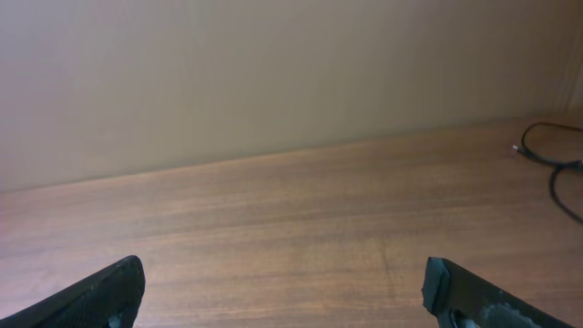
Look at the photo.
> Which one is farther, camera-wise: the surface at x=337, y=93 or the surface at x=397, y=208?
the surface at x=337, y=93
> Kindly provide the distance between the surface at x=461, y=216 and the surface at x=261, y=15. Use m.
0.46 m
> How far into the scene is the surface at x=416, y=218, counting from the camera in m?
0.40 m
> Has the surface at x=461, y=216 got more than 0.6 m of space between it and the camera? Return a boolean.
false
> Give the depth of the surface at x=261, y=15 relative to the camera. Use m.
0.53 m
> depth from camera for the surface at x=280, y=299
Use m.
0.33 m
